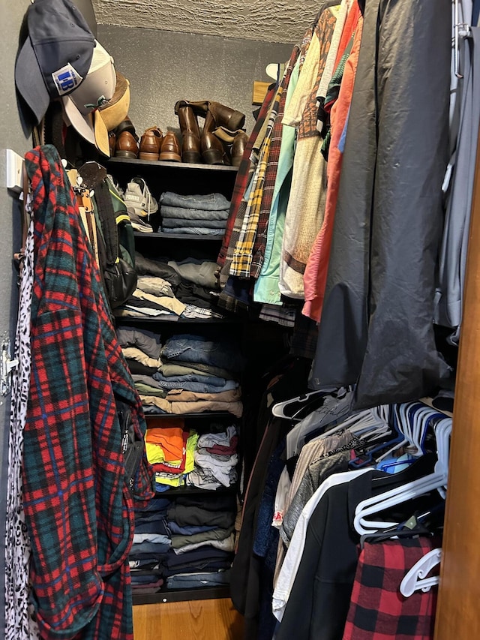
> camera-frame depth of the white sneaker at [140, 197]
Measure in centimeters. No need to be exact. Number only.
247
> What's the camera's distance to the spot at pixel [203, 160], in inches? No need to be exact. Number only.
99
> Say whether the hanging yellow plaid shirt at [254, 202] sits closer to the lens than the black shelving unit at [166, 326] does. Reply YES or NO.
YES
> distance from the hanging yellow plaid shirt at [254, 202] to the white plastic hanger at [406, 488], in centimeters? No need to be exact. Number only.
101
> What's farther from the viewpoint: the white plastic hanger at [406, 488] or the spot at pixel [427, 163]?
white plastic hanger at [406, 488]
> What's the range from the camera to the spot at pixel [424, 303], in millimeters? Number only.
1361
